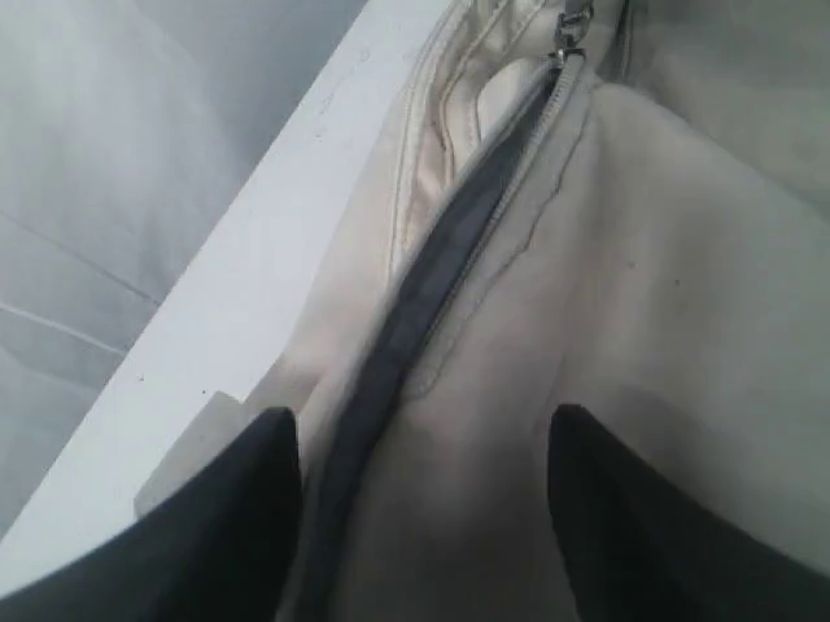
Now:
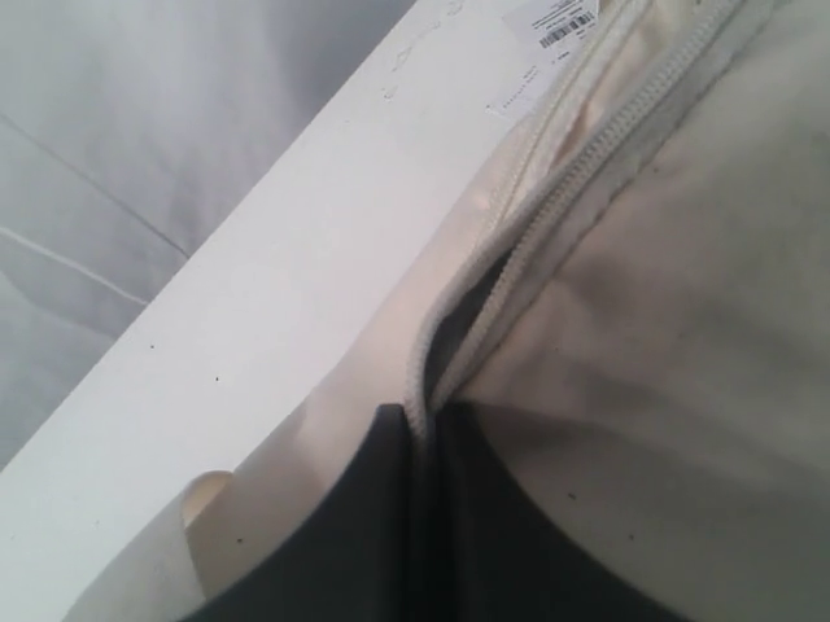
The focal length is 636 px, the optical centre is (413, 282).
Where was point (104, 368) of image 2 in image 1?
[99, 409]
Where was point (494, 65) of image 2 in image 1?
[402, 96]
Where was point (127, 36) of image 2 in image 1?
[83, 117]
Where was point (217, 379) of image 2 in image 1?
[203, 393]
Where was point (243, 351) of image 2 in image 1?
[223, 366]
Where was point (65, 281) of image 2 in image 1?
[51, 342]
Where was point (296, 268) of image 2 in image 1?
[259, 289]
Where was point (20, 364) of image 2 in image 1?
[17, 425]
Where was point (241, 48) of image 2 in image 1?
[184, 115]
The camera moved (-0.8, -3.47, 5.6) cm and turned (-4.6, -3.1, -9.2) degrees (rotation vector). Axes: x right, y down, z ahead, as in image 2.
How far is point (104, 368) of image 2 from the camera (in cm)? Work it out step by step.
Match in image 1: (99, 409)
Lens distortion: small
Without the rotation = (99, 409) rotated by (4.6, 3.1, 9.2) degrees = (132, 307)
Disparity in y = 307 - 368 = -61 px
Pixels from centre = 307 - 282 = 25 px
Depth = (focal length * move down - pixels from centre * move ahead) / disparity = (636 * (-3.47) - 25 * 5.6) / (-61) = (-2206.92 - 140) / (-61) = -2346.92 / (-61) = 38.5 cm
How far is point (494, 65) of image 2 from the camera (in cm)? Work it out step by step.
Match in image 1: (402, 96)
Lens distortion: small
Without the rotation = (402, 96) rotated by (4.6, 3.1, 9.2) degrees = (471, 42)
Disparity in x = 471 - 494 = -23 px
Pixels from centre = 471 - 413 = 58 px
Depth = (focal length * move right - pixels from centre * move ahead) / disparity = (636 * (-0.8) - 58 * 5.6) / (-23) = (-508.8 - 324.8) / (-23) = -833.6 / (-23) = 36.2 cm
